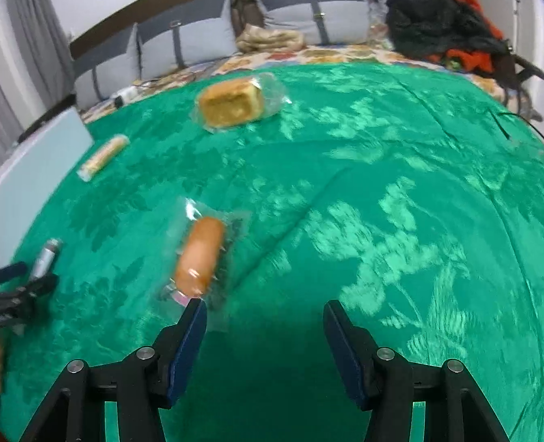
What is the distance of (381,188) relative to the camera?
0.19 meters

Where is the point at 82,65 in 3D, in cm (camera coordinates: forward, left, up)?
(104.9, 121.3, 106.2)

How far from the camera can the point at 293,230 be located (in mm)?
176

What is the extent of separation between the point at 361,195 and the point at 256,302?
0.371ft

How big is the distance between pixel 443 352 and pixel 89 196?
1.298ft

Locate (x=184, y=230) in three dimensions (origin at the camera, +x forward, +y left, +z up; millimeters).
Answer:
(193, 70, -7)

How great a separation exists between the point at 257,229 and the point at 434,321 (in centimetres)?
13.4

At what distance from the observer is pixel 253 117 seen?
11.33 inches

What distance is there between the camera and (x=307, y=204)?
0.19m

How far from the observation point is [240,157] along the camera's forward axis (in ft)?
0.81

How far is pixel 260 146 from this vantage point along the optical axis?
0.838 feet

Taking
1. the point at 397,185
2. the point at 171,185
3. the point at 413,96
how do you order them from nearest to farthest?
the point at 397,185
the point at 171,185
the point at 413,96

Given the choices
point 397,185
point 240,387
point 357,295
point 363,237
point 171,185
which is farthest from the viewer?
point 171,185

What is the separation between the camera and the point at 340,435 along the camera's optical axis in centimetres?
8.6

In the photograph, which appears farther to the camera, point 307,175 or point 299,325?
point 307,175

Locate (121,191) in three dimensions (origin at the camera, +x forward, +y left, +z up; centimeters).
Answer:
(25.5, 17.5, 3.7)

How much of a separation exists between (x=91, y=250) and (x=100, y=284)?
0.05m

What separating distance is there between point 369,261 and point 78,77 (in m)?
1.89

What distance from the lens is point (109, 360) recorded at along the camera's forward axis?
4.95 inches

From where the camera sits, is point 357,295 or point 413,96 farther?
point 413,96

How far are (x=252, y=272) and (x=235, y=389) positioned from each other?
74mm

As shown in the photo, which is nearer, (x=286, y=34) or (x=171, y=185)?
(x=171, y=185)

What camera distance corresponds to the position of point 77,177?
0.33 meters
